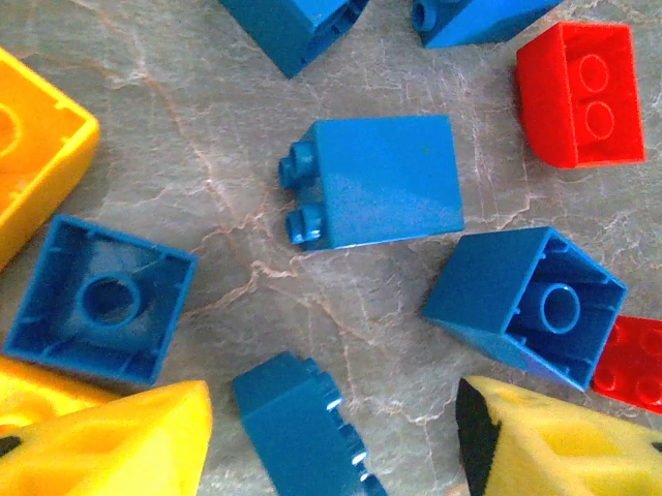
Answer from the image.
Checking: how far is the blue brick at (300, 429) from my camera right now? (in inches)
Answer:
It's 3.8 in away.
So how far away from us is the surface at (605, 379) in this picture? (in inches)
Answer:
Close to 6.0 in.
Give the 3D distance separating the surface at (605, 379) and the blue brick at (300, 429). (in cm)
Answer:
Around 12.5 cm.
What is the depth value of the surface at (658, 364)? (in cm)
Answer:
The surface at (658, 364) sits about 13.9 cm away.
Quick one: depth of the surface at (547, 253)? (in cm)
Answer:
10.9 cm.
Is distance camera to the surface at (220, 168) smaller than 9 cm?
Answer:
No.
